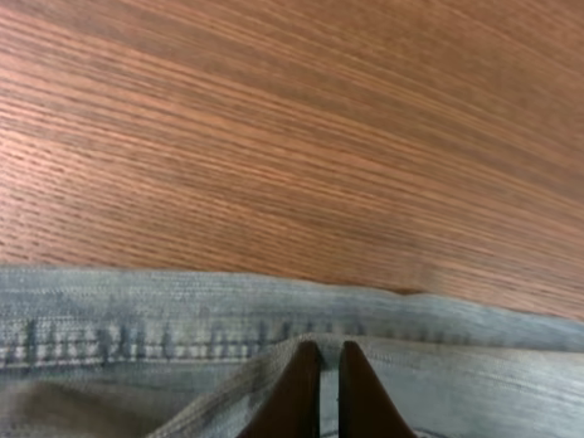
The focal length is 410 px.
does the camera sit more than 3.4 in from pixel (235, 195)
Yes
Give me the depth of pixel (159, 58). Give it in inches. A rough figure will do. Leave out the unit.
5
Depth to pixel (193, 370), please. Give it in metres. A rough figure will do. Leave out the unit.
0.13
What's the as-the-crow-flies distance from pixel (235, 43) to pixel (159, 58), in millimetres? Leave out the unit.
27
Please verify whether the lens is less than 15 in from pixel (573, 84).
Yes
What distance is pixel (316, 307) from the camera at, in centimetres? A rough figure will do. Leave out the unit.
14
